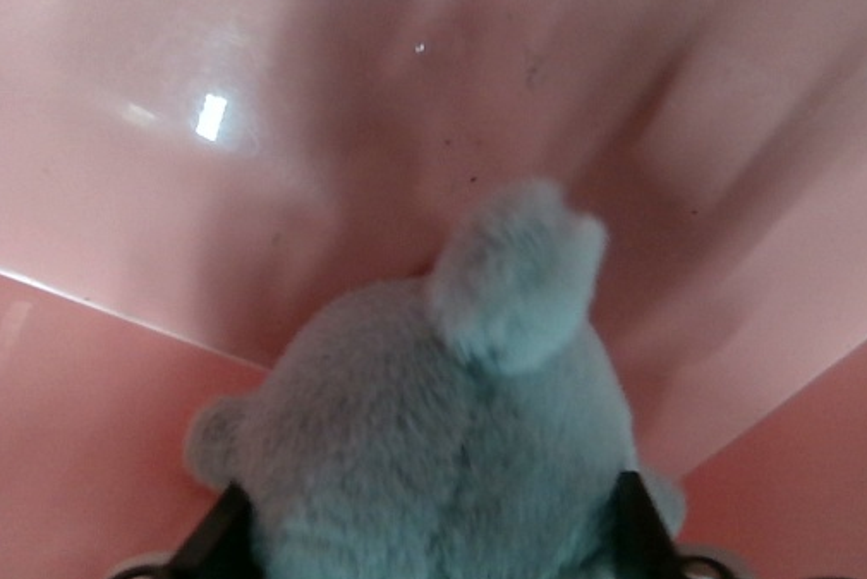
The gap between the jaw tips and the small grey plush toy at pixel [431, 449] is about 0.042 m.
